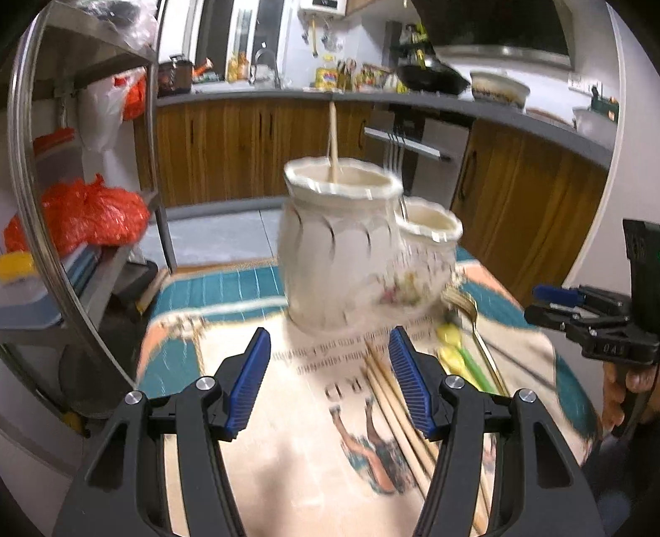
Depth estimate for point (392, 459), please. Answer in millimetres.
135 millimetres
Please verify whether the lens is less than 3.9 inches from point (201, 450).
Yes
